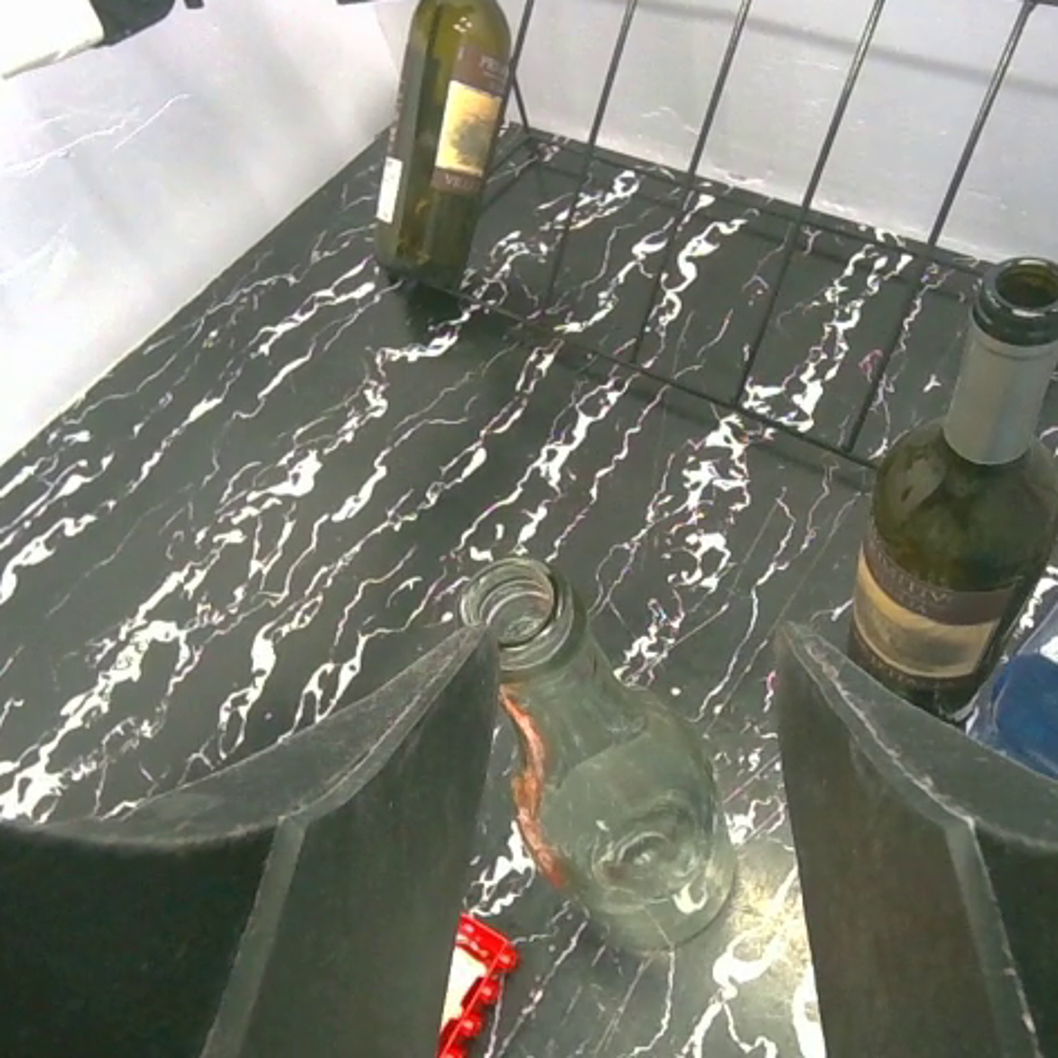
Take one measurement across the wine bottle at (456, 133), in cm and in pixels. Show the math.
Real span ≈ 7.2 cm
Edges: (396, 122), (493, 140)
Span in pixels = sqrt((493 - 396)^2 + (140 - 122)^2) = 99 px
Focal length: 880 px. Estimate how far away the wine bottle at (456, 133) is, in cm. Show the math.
Distance from the camera = focal length * real span / span in pixels = 880 * 7.2 / 99 = 64.0 cm
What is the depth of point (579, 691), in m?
0.234
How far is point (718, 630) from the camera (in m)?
0.528
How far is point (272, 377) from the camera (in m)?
0.697
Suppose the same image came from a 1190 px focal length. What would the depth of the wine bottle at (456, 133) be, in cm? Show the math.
Distance from the camera = focal length * real span / span in pixels = 1190 * 7.2 / 99 = 86.5 cm
